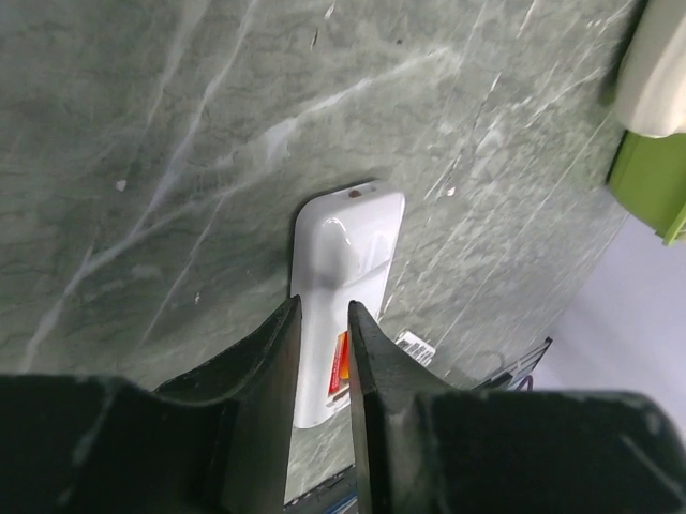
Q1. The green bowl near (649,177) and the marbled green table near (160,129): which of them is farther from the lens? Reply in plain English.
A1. The green bowl is more distant.

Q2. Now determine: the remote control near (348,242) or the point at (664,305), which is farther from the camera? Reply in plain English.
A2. The point at (664,305), it's more distant.

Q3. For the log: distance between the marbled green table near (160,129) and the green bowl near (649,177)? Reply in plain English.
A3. About 42.4 centimetres, straight-line.

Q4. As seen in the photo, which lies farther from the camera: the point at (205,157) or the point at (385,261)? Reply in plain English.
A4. The point at (385,261), it's more distant.

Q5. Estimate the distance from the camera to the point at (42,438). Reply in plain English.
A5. Maybe 3.4 centimetres.

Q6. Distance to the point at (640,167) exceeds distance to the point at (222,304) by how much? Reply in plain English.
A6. My estimate is 22.6 centimetres.

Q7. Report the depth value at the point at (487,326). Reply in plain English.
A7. Roughly 42.2 centimetres.

